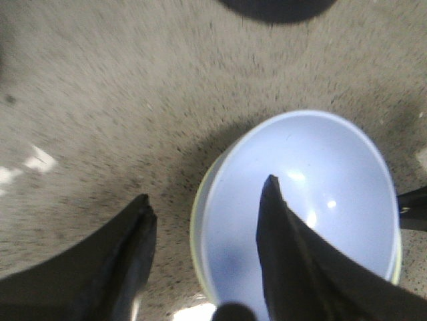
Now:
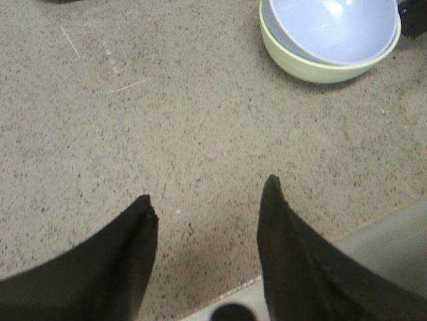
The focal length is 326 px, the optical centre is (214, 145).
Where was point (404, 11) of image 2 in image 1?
[406, 209]
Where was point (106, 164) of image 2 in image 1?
out of view
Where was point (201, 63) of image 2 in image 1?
hidden
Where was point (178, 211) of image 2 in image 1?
out of view
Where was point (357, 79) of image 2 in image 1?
hidden
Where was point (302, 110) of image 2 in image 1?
out of view
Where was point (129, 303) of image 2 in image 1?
on the gripper
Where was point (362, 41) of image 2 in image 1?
hidden
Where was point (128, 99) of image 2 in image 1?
out of view
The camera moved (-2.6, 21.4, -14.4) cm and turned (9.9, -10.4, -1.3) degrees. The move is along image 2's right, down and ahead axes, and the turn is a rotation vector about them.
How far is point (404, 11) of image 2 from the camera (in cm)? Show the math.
In image 1: (406, 209)
Lens distortion: small
Corrected for the turn = (406, 209) rotated by (-9.9, 10.4, 1.3) degrees = (509, 291)
Disparity in y = 291 - 11 = 280 px
Pixels from centre = 291 - 145 = 146 px
Depth = (focal length * move down - pixels from centre * move ahead) / disparity = (326 * 21.4 - 146 * (-14.4)) / 280 = (6976.4 - (-2102.4)) / 280 = 9078.8 / 280 = 32.4 cm
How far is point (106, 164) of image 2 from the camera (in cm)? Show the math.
In image 1: out of view, so can't triangulate
Depth: about 30.4 cm
